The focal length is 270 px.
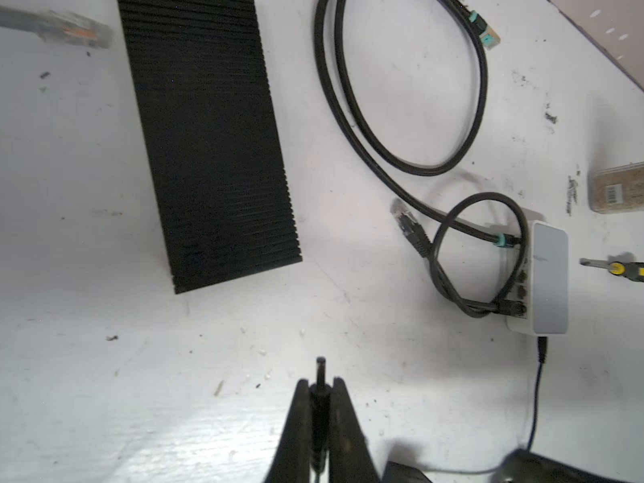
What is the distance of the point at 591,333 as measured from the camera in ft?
1.14

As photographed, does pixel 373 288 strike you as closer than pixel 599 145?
Yes

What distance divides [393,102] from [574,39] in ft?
1.14

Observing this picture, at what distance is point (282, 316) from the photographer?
0.17 metres

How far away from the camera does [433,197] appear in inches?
9.36

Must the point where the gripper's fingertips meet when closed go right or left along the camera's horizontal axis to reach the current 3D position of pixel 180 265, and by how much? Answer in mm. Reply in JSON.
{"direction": "left", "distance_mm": 65}

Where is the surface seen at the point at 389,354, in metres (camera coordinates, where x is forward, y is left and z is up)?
(0.211, -0.052, -0.081)

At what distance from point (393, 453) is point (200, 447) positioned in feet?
0.46

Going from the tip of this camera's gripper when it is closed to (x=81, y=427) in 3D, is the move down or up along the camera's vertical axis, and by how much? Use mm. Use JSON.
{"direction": "down", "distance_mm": 35}

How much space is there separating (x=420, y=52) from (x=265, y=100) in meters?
0.17

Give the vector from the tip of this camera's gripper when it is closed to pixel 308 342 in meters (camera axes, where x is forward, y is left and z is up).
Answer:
(0.087, 0.007, -0.013)

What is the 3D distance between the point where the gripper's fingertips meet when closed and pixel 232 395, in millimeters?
90

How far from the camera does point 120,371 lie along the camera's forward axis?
13.8 centimetres

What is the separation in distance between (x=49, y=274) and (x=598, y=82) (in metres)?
0.63

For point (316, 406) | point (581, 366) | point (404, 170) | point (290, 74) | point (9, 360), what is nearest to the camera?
point (316, 406)

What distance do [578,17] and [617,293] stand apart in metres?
0.37

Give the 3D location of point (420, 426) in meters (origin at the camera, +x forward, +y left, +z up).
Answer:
(0.221, -0.079, -0.139)

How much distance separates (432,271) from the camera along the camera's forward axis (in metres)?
0.22

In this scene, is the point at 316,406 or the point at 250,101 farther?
the point at 250,101

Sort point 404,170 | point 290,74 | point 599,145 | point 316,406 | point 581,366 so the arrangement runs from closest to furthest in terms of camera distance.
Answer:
point 316,406
point 290,74
point 404,170
point 581,366
point 599,145

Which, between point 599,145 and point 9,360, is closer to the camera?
point 9,360

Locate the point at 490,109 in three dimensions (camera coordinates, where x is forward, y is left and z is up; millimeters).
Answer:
(277, -172, 127)

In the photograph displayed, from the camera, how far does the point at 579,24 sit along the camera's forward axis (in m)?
0.40

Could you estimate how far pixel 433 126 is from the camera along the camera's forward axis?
0.791 ft

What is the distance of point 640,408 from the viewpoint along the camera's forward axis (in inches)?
15.66

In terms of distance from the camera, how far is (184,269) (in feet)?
0.42

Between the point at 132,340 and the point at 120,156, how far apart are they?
0.295 ft
